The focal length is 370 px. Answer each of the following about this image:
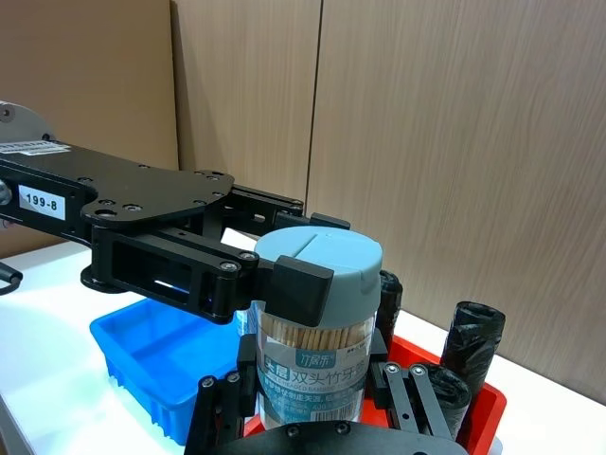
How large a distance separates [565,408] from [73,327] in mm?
659

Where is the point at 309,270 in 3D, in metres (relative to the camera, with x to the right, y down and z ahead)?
(0.002, 0.012, 0.108)

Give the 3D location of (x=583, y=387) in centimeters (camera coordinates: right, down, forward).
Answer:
(36.8, 20.7, 48.1)

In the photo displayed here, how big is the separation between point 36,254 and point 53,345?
0.282 meters

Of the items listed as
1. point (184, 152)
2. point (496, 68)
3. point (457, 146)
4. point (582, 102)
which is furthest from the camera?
point (184, 152)

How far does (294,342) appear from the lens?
0.121 metres

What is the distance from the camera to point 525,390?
48.4 cm

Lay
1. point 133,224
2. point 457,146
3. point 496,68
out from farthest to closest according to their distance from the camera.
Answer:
1. point 457,146
2. point 496,68
3. point 133,224

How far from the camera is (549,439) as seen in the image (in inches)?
16.48

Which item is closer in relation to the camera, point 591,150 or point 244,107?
point 591,150

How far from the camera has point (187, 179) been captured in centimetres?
16.6

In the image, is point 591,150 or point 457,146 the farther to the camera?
point 457,146

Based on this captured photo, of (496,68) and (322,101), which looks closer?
(496,68)

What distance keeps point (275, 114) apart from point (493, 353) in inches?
20.60

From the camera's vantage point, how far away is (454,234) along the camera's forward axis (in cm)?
53.8

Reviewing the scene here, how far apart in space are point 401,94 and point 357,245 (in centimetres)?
46.1

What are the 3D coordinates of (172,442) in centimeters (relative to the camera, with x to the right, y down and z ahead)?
(-13.2, 22.0, 37.9)

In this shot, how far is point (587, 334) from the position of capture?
18.17 inches

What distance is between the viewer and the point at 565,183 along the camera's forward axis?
43.4 cm

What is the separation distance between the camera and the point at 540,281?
480 millimetres

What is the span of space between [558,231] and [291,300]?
1.530ft

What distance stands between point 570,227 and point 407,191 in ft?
0.691

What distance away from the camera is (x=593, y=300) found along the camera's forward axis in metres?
0.448
